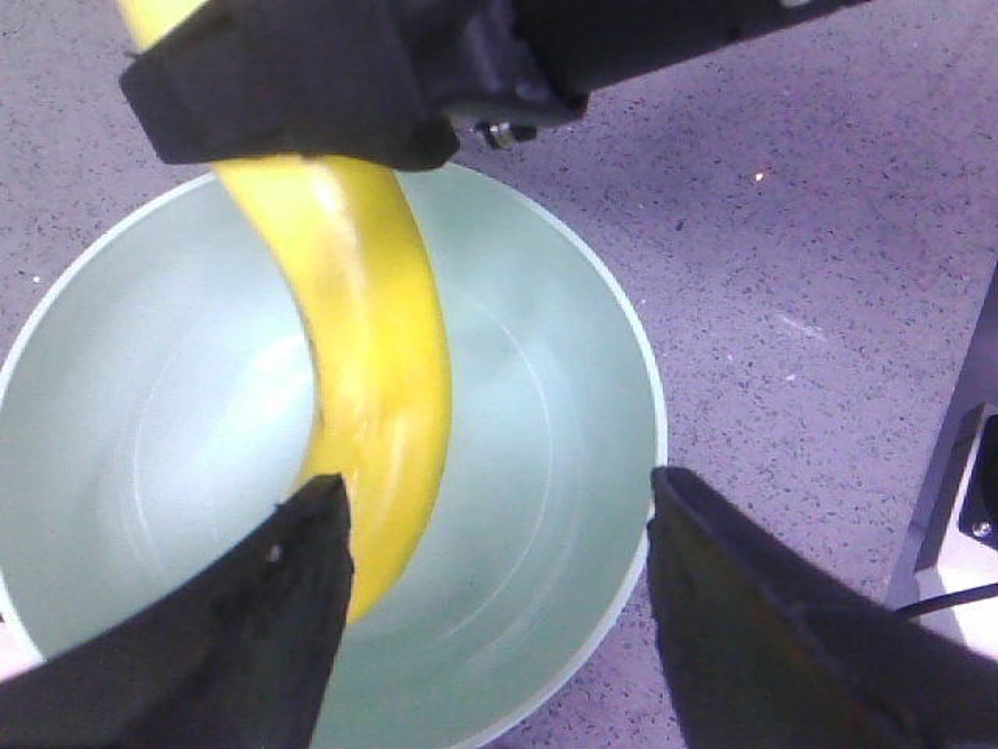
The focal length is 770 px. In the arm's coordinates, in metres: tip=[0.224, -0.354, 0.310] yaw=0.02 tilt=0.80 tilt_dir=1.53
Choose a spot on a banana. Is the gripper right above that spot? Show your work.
Banana: pixel (376, 359)
Going straight down, the gripper lands at: (451, 642)
Error right in the image ≈ -0.024 m
Error up in the image ≈ 0.053 m
Image right, in the arm's axes = (cos(yaw), sin(yaw)) = (cos(0.02), sin(0.02)) = (1.000, 0.020)
Image up, in the arm's axes = (-sin(yaw), cos(yaw)) = (-0.020, 1.000)
Move = error right × image right + error up × image up = -0.024 × (1.000, 0.020) + 0.053 × (-0.020, 1.000) = (-0.025, 0.053) m
Target = tip + move = (0.224, -0.354) + (-0.025, 0.053) = (0.199, -0.301) m
Distance to move = √((-0.025)² + 0.053²) = 0.059 m
Lined up (within 0.02 m)? 0.059 ≥ 0.02, so no
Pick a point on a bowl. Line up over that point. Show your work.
Bowl: pixel (530, 470)
Going straight down, the gripper lands at: (451, 642)
Error right in the image ≈ 0.028 m
Error up in the image ≈ 0.062 m
Image right, in the arm's axes = (cos(yaw), sin(yaw)) = (cos(0.02), sin(0.02)) = (1.000, 0.020)
Image up, in the arm's axes = (-sin(yaw), cos(yaw)) = (-0.020, 1.000)
Move = error right × image right + error up × image up = 0.028 × (1.000, 0.020) + 0.062 × (-0.020, 1.000) = (0.027, 0.063) m
Target = tip + move = (0.224, -0.354) + (0.027, 0.063) = (0.251, -0.291) m
Distance to move = √(0.027² + 0.063²) = 0.069 m
Lined up before moving (within 0.02 m)? 0.069 ≥ 0.02, so no
